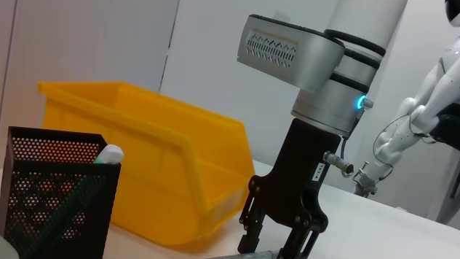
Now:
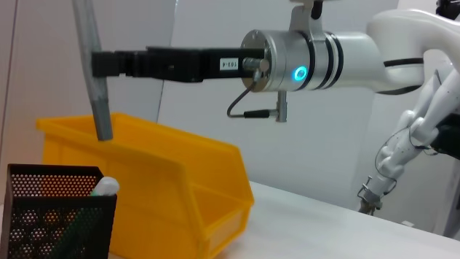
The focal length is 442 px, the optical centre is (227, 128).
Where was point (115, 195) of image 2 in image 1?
[119, 164]
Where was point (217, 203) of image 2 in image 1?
[218, 179]
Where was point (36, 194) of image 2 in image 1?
[36, 159]
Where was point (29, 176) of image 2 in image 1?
[30, 140]
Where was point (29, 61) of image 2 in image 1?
[32, 22]
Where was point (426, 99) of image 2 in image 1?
[428, 87]
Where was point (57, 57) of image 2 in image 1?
[61, 20]
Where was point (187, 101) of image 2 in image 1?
[190, 74]
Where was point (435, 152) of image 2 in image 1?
[433, 141]
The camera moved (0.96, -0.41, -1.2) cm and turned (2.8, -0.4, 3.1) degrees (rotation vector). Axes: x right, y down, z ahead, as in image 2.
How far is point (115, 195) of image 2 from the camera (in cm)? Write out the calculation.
In image 1: (119, 164)
Lens distortion: small
Corrected for the turn = (119, 164) rotated by (-2.8, 0.4, -3.1) degrees = (124, 192)
Parallax in x = 124 - 115 = 9 px, too small to triangulate
Depth by eye ≈ 33.6 cm
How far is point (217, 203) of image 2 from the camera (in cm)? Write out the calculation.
In image 1: (218, 179)
Lens distortion: small
Corrected for the turn = (218, 179) rotated by (-2.8, 0.4, -3.1) degrees = (224, 201)
Parallax in x = 224 - 217 = 7 px, too small to triangulate
Depth by eye ≈ 53.7 cm
